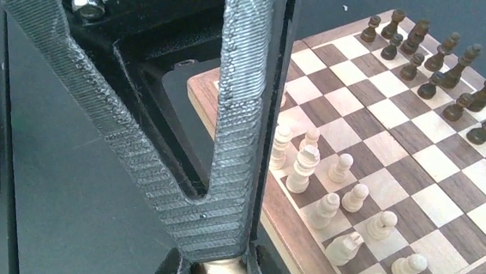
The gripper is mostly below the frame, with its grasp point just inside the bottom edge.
Quick one: in the hand's frame, is the pale pawn at x=405, y=268 up or down from the tool line, and how far? Answer in cm. Count up as positive.
=> -10.5
Please estimate the fingertips' distance from the board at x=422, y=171. Answer in cm.
=> 26.4
The pale pawn at x=405, y=268: still ahead of the fingertips after they advance 21 cm in the direction they face?
=> No.
The gripper needs to line up with the pale pawn at x=405, y=268; what side-to-side move does that take? Answer in cm. Positive means right.
=> 13.2
